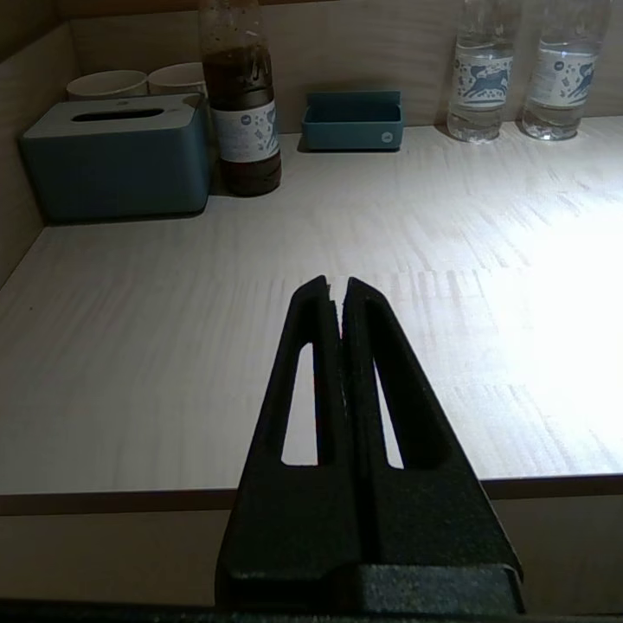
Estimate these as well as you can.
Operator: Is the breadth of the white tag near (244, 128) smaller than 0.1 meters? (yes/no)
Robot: yes
